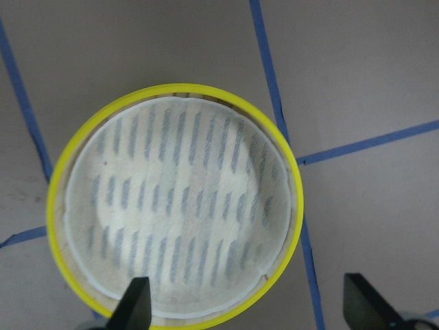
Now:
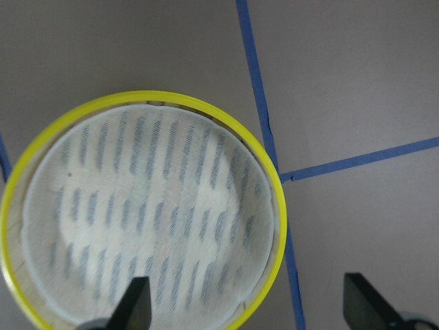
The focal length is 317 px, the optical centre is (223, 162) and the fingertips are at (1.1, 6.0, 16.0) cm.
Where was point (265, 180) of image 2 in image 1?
[282, 163]
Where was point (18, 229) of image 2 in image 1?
[62, 213]
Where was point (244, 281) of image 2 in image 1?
[265, 256]
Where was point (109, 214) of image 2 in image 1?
[141, 198]
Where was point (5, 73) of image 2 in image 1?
[43, 73]
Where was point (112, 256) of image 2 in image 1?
[144, 236]
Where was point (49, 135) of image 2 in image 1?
[88, 128]
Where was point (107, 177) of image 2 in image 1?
[139, 165]
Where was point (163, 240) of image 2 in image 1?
[190, 221]
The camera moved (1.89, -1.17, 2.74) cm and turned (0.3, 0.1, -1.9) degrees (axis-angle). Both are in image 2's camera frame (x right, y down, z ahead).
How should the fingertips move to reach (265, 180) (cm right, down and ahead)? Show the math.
In image 1: (282, 163)
Lens distortion: small
With the camera's turn undone = (282, 163) rotated by (-0.3, -0.1, 1.9) degrees = (281, 167)
Parallax in x = 281 - 265 = 16 px
Pixels from centre = 281 - 223 = 58 px
Depth = (focal length × move right - pixels from centre × move ahead) / parallax = (317 × 1.89 - 58 × 2.74) / 16 = (599.13 - 158.92) / 16 = 440.21 / 16 = 27.5 cm
Right of the camera = (x - centre x) × depth / focal length = (265 - 223) × 27.5 / 317 = 3.6 cm
Down from the camera = (y - centre y) × depth / focal length = (180 - 162) × 27.5 / 317 = 1.6 cm
From the fingertips = (right, down, depth) - fingertips = (3.6, 1.6, 27.5) - (1.1, 6.0, 16.0) = (2.5, -4.4, 11.5) cm
Is that point where the fingertips would close? no
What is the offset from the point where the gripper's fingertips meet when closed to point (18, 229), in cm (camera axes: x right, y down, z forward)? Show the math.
In image 1: (62, 213)
Lens distortion: small
With the camera's turn undone = (62, 213) rotated by (-0.3, -0.1, 1.9) degrees = (60, 209)
Parallax in x = 60 - 18 = 42 px
Pixels from centre = 60 - 223 = -163 px
Depth = (focal length × move right - pixels from centre × move ahead) / parallax = (317 × 1.89 - (-163) × 2.74) / 42 = (599.13 - (-446.62)) / 42 = 1045.75 / 42 = 24.9 cm
Right of the camera = (x - centre x) × depth / focal length = (18 - 223) × 24.9 / 317 = -16.1 cm
Down from the camera = (y - centre y) × depth / focal length = (229 - 162) × 24.9 / 317 = 5.3 cm
From the fingertips = (right, down, depth) - fingertips = (-16.1, 5.3, 24.9) - (1.1, 6.0, 16.0) = (-17.2, -0.7, 8.9) cm
Is that point where the fingertips would close? no
